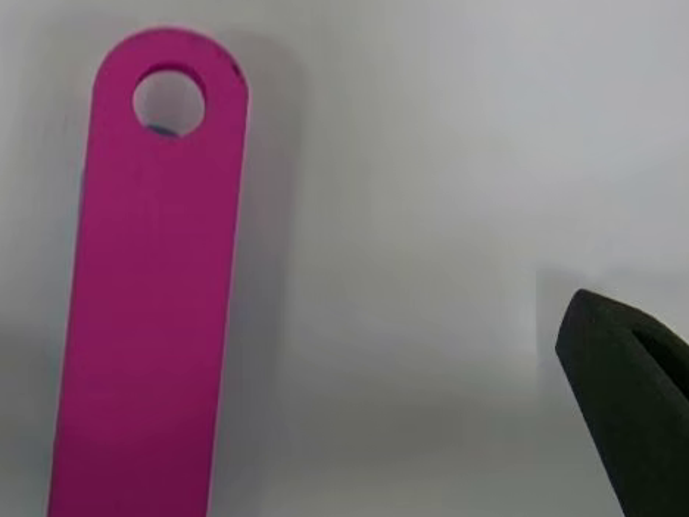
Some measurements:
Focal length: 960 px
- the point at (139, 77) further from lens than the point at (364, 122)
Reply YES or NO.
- NO
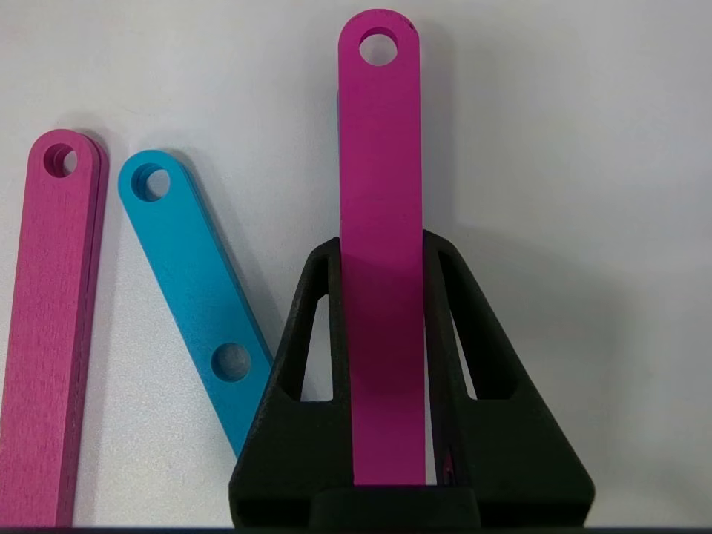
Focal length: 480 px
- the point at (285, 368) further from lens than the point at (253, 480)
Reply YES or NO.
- YES
